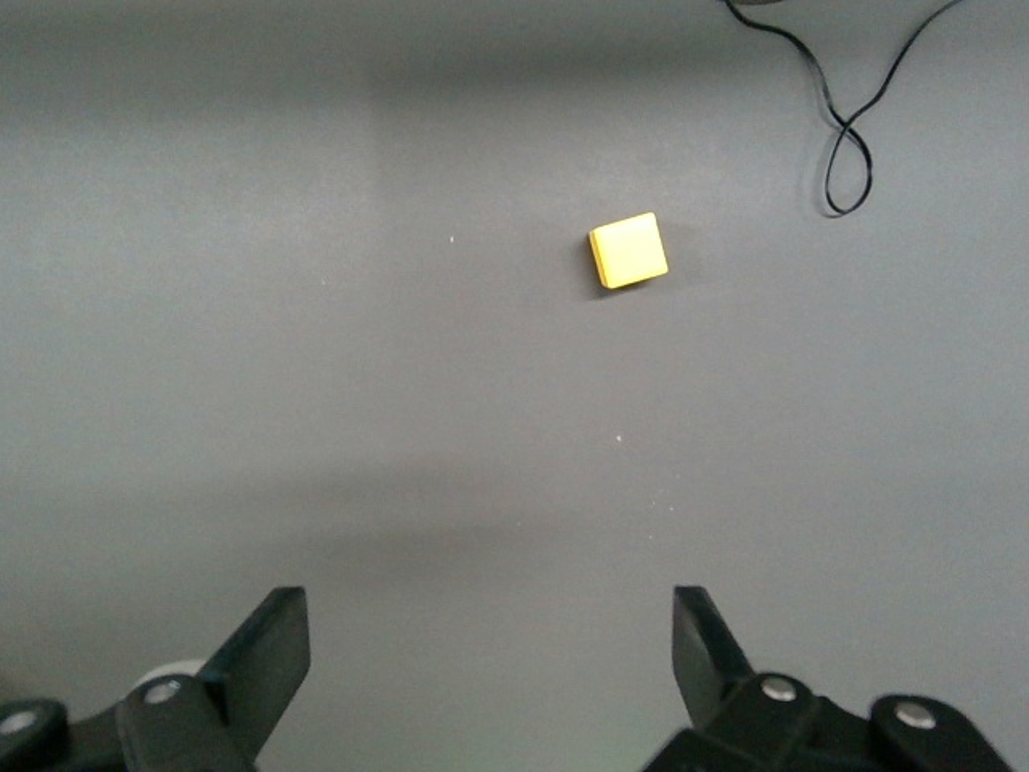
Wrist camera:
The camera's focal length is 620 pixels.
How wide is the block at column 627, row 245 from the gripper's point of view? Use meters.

0.055 meters

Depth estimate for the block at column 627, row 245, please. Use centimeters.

49.8 centimeters

